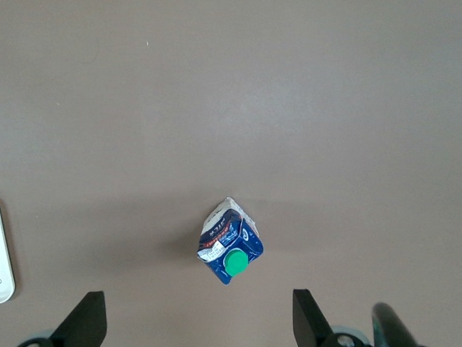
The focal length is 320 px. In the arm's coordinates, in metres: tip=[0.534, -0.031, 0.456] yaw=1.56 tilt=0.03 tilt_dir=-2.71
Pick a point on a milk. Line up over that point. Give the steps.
Milk: at (230, 251)
Spot straight below the gripper: (215, 188)
Offset right in the picture: about 0.023 m
Offset up in the picture: about -0.061 m
Picture right, in the arm's axes = (cos(yaw), sin(yaw)) = (cos(1.56), sin(1.56)) = (0.011, 1.000)
Picture up, in the arm's axes = (-sin(yaw), cos(yaw)) = (-1.000, 0.011)
Move = offset right * picture right + offset up * picture up = 0.023 * (0.011, 1.000) + (-0.061) * (-1.000, 0.011) = (0.061, 0.022) m
Goal = tip + move = (0.534, -0.031) + (0.061, 0.022) = (0.595, -0.009) m
Length of the move = sqrt(0.061^2 + 0.022^2) = 0.065 m
Lined up before moving (within 0.02 m)? 0.065 >= 0.02, so no
